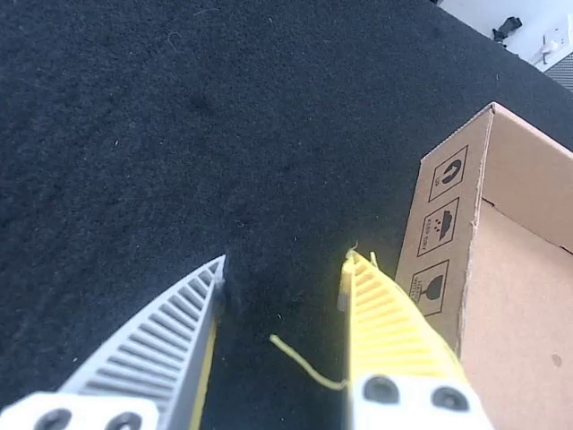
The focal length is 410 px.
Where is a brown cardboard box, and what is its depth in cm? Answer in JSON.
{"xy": [486, 264], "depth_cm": 20.2}
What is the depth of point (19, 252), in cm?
14.7
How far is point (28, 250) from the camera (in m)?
0.148
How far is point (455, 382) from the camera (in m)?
0.080
